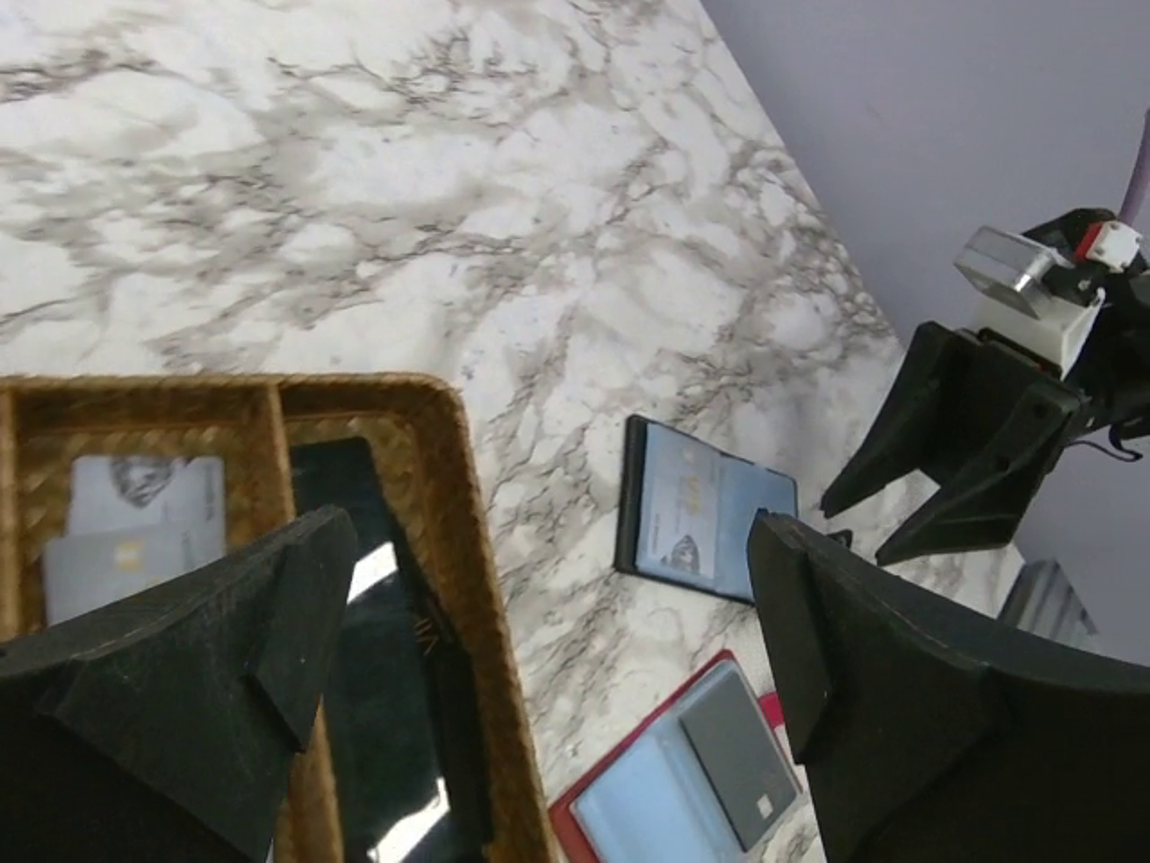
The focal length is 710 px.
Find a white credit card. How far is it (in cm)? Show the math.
Position in the image: (121, 493)
Edges: (145, 526), (146, 456)
Size in the image = √((146 - 145)² + (526 - 456)²) = 70 px
Real size ≈ 3.0 cm
Depth = focal length × real size / size in the image = 710 × 3.0 / 70 = 30.4 cm
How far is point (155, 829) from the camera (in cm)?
8.2
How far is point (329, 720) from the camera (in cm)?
29.7
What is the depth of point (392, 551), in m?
0.338
